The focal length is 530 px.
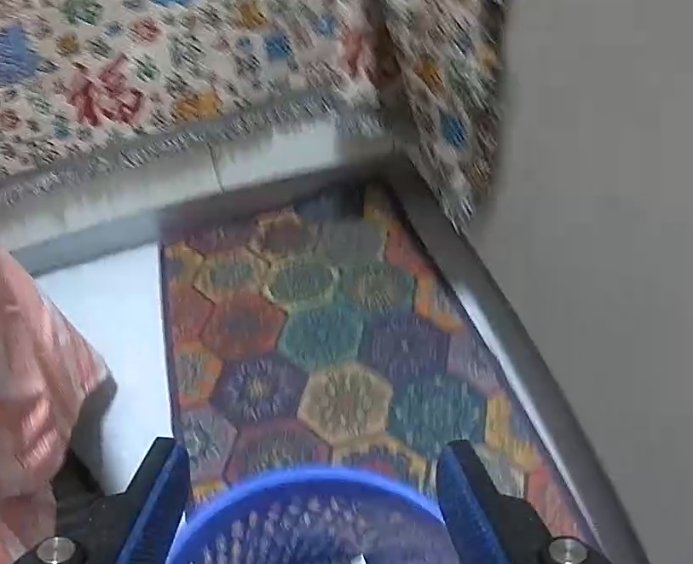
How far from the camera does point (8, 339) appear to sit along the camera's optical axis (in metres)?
0.360

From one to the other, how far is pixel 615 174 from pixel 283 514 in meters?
0.410

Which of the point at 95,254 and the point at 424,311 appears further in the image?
the point at 95,254

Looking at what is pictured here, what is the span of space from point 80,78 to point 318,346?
1.845 ft

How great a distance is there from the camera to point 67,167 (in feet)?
2.573

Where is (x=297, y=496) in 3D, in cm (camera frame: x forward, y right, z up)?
(39.6, -3.8, -17.2)

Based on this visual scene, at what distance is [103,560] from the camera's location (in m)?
0.069

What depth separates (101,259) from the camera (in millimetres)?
981

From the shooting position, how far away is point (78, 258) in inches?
37.73

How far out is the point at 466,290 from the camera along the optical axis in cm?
85.6

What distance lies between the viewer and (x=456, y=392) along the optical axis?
0.720 meters

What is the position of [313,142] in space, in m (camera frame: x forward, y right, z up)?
(0.922, -0.058, 0.251)

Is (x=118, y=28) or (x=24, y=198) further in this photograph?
(x=24, y=198)

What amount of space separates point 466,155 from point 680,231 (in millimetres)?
324

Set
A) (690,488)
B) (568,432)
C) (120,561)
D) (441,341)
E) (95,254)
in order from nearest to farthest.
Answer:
(120,561)
(690,488)
(568,432)
(441,341)
(95,254)

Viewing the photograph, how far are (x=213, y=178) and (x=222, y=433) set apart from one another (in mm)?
464

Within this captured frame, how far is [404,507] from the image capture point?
1.224ft

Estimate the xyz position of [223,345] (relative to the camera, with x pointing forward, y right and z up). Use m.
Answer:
(0.803, -0.192, -0.100)

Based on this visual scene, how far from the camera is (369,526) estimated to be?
43.2 cm

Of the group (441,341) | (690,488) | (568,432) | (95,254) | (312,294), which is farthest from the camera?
(95,254)

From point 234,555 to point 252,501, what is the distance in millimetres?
77

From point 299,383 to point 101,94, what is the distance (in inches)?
21.44

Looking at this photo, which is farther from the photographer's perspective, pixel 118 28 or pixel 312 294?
pixel 312 294
